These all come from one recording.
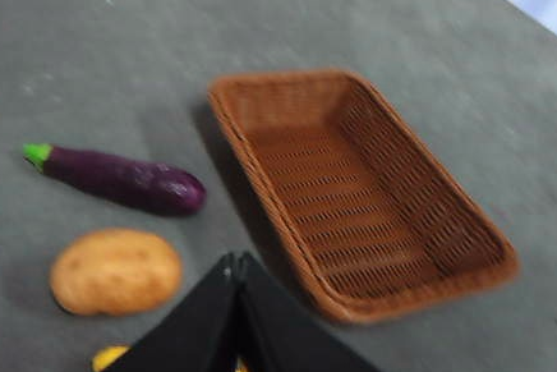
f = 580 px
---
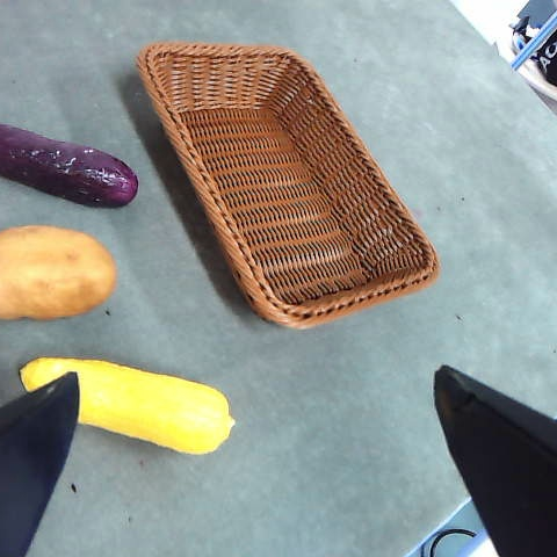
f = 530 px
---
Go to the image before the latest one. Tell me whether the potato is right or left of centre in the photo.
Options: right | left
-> left
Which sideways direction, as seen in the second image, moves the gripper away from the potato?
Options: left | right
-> right
